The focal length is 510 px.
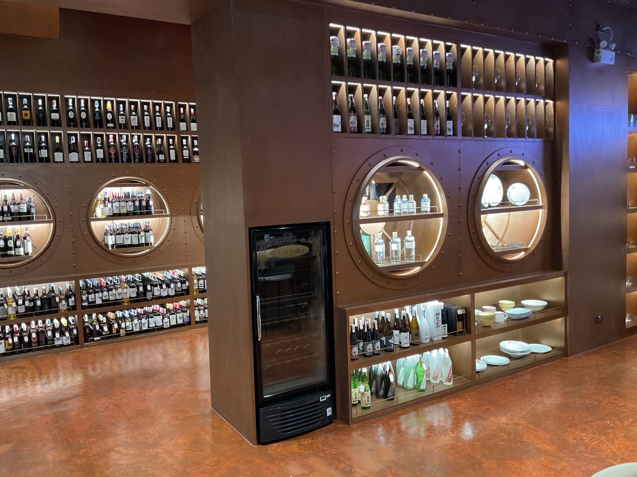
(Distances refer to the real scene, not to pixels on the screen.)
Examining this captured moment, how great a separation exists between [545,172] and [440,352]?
2090 mm

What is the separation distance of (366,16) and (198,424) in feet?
10.6

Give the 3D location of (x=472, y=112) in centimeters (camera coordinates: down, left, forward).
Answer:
(-109, -133, 443)

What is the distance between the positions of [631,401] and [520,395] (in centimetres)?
78

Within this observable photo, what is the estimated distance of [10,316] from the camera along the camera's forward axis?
557 centimetres

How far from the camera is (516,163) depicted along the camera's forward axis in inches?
189

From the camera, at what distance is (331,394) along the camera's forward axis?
366 centimetres

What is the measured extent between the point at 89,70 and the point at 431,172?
13.6ft

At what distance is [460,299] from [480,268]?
0.41 m

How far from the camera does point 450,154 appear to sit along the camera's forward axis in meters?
4.28

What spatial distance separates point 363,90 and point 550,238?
2.44m

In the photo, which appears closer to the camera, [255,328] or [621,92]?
[255,328]

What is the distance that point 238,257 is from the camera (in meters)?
3.39

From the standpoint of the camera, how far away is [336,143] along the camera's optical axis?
367 centimetres

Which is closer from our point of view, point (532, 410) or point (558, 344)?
point (532, 410)

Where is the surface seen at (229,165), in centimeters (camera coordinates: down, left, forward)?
(-49, 59, 341)

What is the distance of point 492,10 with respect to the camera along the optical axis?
4.25 m

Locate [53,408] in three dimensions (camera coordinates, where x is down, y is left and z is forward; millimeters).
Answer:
(1364, 2130, 4129)

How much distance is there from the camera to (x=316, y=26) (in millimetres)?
3518

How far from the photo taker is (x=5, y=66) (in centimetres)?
542

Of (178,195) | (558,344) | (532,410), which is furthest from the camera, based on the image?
(178,195)

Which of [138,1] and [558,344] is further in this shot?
[558,344]

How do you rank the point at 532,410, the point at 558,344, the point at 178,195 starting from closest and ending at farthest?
1. the point at 532,410
2. the point at 558,344
3. the point at 178,195
